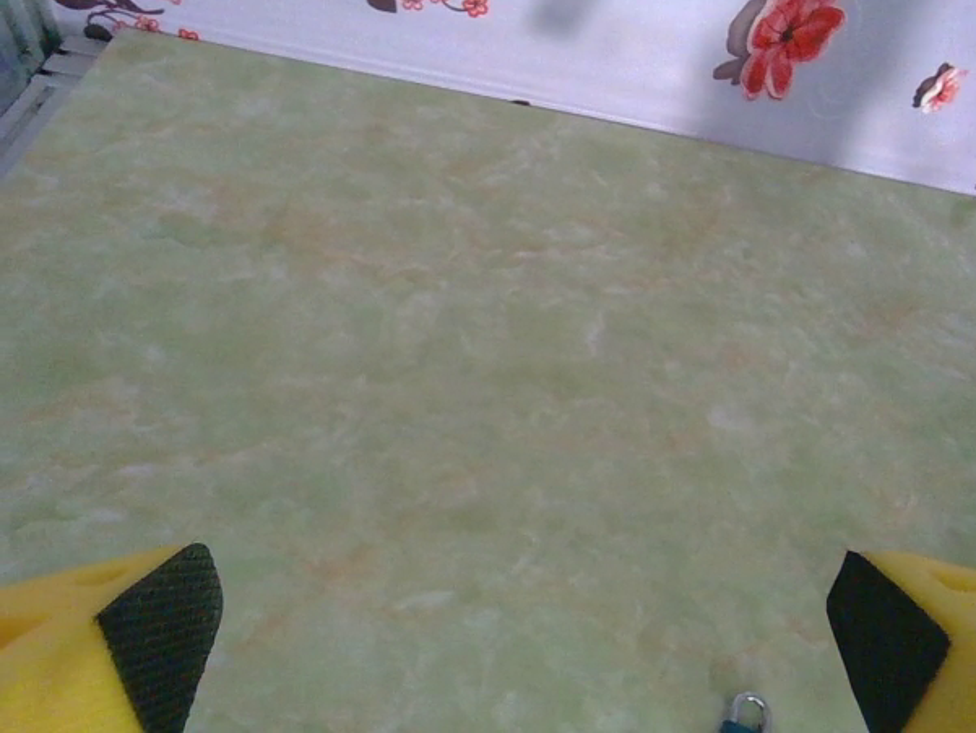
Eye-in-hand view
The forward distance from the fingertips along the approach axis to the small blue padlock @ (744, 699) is 0.123 m.
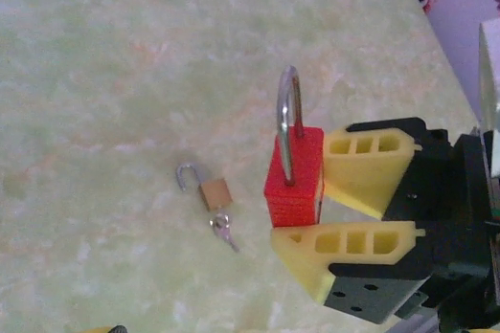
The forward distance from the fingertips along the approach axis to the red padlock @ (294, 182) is 0.068 m.
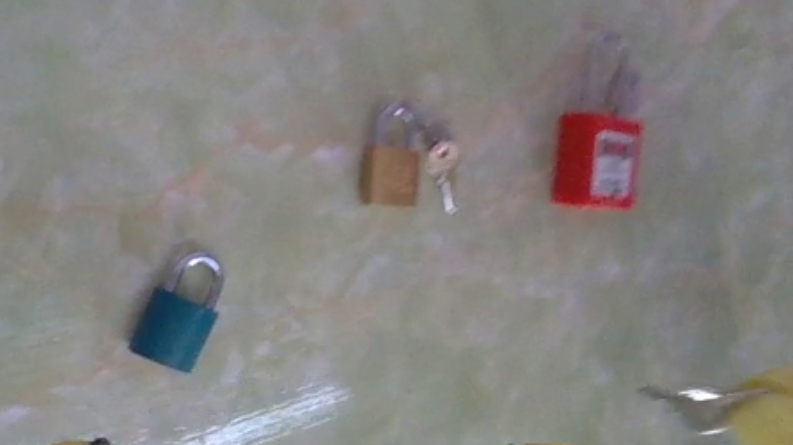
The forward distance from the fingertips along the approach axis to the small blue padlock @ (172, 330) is 0.124 m.
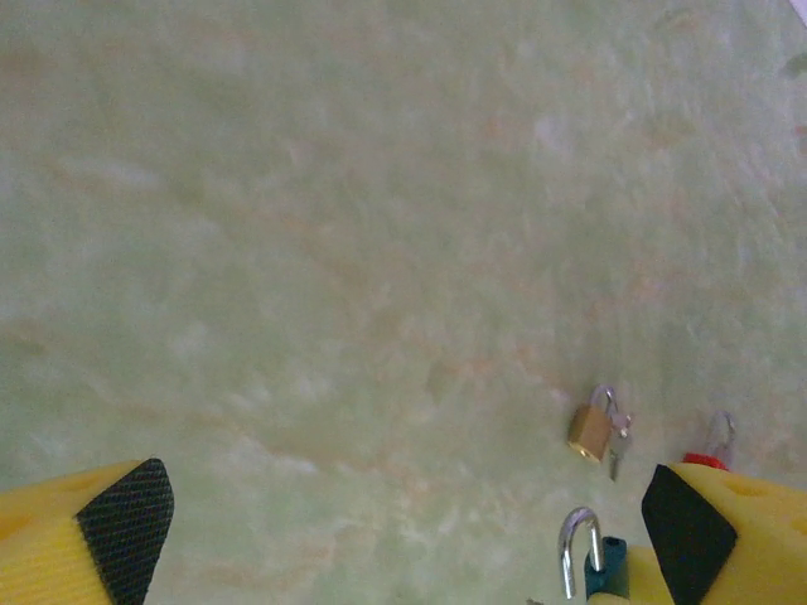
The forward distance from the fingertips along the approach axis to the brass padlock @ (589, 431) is 0.137 m.
